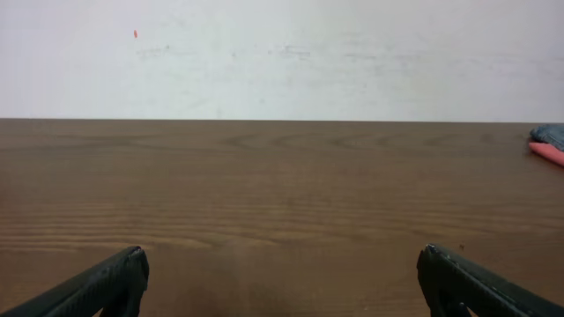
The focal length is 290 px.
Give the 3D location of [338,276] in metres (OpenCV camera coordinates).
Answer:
(0.055, 0.120, 0.290)

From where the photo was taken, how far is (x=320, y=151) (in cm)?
51.5

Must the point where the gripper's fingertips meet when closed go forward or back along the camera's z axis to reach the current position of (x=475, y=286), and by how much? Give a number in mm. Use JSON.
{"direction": "back", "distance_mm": 27}

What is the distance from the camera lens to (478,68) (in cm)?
60.6

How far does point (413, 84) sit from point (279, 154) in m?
0.342

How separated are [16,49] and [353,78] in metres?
0.631

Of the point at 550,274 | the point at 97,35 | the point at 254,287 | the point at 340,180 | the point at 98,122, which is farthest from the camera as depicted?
the point at 98,122

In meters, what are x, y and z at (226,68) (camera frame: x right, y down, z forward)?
(-0.114, -0.177, 0.558)

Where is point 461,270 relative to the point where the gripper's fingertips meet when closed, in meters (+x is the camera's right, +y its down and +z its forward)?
(0.047, -0.005, -0.022)

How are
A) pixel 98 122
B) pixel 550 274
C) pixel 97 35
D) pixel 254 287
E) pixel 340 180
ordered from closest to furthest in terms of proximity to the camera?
1. pixel 254 287
2. pixel 550 274
3. pixel 340 180
4. pixel 97 35
5. pixel 98 122

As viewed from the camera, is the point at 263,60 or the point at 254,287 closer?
the point at 254,287

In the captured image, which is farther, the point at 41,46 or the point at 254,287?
the point at 41,46

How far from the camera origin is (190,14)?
1.664 feet

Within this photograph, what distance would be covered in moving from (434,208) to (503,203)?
0.359 feet

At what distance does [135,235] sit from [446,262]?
1.081 feet

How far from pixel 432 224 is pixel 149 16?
1.843ft

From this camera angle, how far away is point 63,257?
0.958ft

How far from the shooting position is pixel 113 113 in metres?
0.582

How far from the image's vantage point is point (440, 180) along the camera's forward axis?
1.481 feet

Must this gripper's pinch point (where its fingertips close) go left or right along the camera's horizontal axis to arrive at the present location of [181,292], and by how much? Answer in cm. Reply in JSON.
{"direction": "left", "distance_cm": 9.5}

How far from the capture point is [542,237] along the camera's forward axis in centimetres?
35.3

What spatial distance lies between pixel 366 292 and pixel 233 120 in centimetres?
44.2

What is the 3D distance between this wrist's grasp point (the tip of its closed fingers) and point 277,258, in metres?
0.223

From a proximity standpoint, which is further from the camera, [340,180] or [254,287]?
[340,180]

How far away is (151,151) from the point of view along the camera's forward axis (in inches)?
19.22

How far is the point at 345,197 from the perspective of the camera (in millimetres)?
403

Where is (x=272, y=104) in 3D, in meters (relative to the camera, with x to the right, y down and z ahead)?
(-0.024, -0.115, 0.604)
